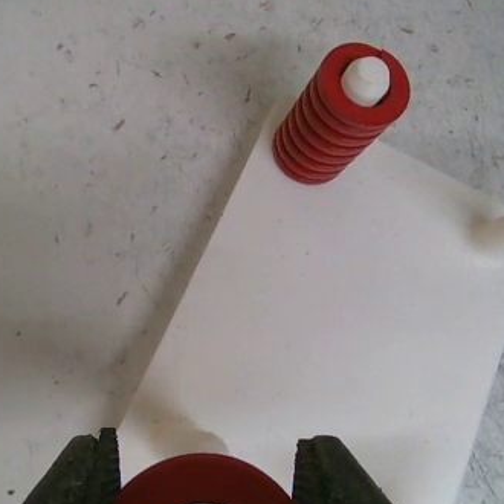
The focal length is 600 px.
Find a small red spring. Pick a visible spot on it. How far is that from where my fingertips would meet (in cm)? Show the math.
Where the fingertips would meet: pixel (212, 471), depth ≈ 9.5 cm
Small red spring: pixel (326, 132), depth ≈ 19.6 cm
Ahead = object depth - fingertip depth = 19.6 - 9.5 = 10.1 cm
Right of the fingertips ≈ 3.8 cm
Down from the fingertips ≈ -7.6 cm
Total distance = √(ahead² + right² + down²) = √(10.1² + 3.8² + (-7.6)²) = 13.2 cm
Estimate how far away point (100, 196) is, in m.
0.230
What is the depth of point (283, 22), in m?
0.261
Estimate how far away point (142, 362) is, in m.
0.218
